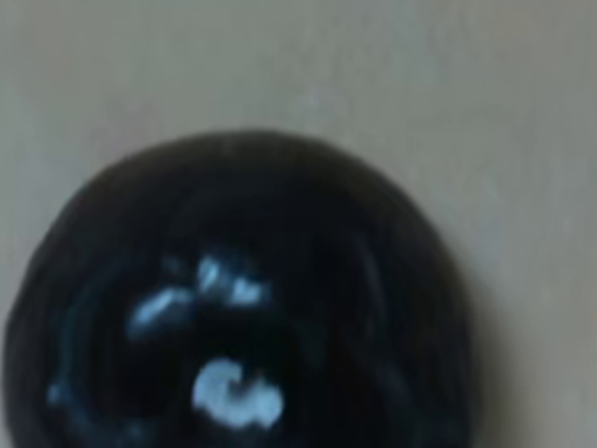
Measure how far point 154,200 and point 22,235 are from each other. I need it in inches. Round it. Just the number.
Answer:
2
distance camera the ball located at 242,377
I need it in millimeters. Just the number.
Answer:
153
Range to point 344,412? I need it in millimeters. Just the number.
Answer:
154
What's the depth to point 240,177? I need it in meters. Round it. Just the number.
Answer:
0.16
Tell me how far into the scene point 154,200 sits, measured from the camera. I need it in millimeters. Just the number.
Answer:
160
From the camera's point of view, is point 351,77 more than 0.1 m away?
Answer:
Yep
